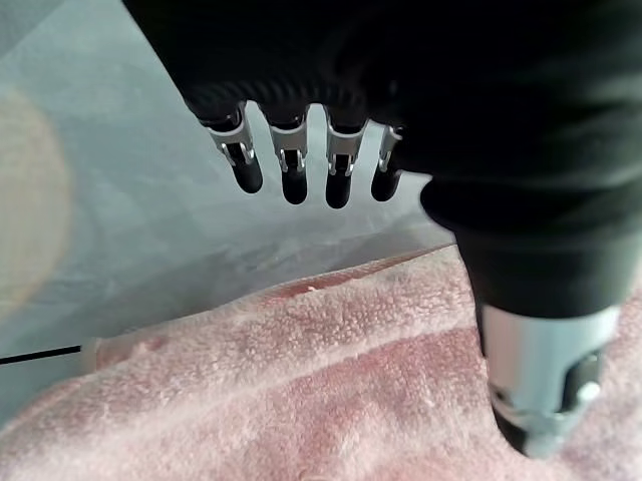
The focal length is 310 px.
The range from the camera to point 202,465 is 14 cm.
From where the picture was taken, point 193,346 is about 14 cm away.
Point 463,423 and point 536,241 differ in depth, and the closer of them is point 536,241.
